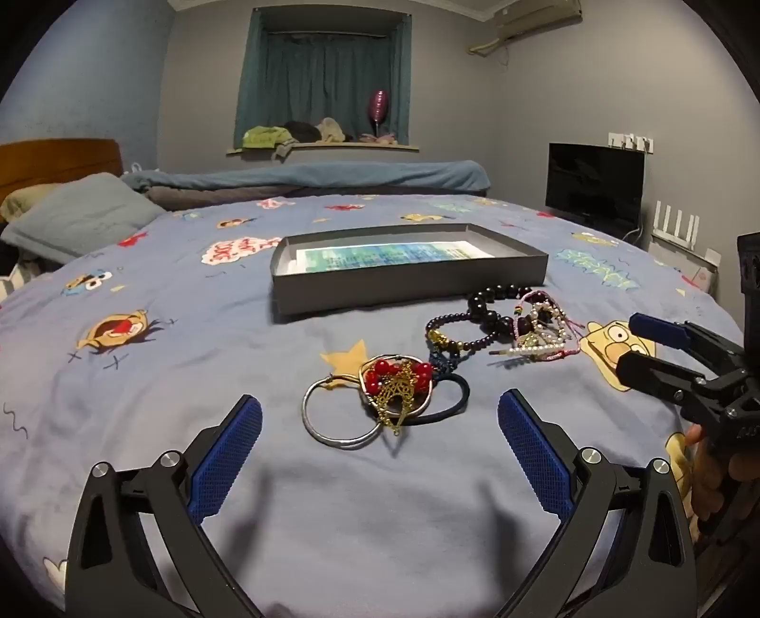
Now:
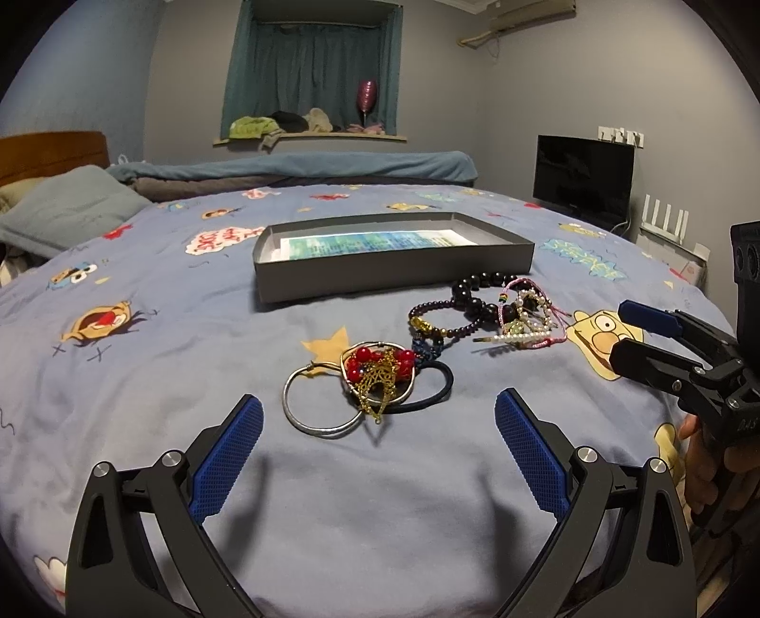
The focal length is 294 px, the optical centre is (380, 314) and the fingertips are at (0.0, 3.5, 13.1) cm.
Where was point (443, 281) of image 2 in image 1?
[459, 293]
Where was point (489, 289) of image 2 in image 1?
[504, 302]
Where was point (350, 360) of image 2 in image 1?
[369, 372]
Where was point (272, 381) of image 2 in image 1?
[292, 393]
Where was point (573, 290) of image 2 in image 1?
[586, 301]
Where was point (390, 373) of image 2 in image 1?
[408, 386]
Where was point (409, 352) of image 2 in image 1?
[427, 365]
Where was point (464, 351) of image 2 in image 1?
[480, 364]
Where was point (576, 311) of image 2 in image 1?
[589, 322]
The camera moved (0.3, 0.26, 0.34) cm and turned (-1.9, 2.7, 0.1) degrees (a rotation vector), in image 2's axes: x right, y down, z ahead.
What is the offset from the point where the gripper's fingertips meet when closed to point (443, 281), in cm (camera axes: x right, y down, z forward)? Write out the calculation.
Same point in image 1: (459, 293)
Lens distortion: small
With the camera's turn undone = (459, 293) rotated by (1.9, -2.7, -0.1) degrees = (444, 283)
Shift in y = 283 - 281 = 2 px, too small to triangulate
Depth by eye ≈ 27.6 cm
Right of the camera ≈ 6.1 cm
Down from the camera ≈ -3.2 cm
Offset = (right, down, depth) - fingertips = (6.1, -3.2, 27.6) - (0.0, 3.5, 13.1) = (6.1, -6.7, 14.5) cm
Between the fingers? no
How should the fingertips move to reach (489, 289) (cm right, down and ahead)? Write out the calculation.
Same point in image 1: (504, 302)
Lens distortion: small
With the camera's turn undone = (504, 302) rotated by (1.9, -2.7, -0.1) degrees = (488, 292)
Shift in y = 292 - 289 = 3 px, too small to triangulate
Depth by eye ≈ 26.6 cm
Right of the camera ≈ 10.4 cm
Down from the camera ≈ -2.4 cm
Offset = (right, down, depth) - fingertips = (10.4, -2.4, 26.6) - (0.0, 3.5, 13.1) = (10.4, -5.9, 13.5) cm
Between the fingers? no
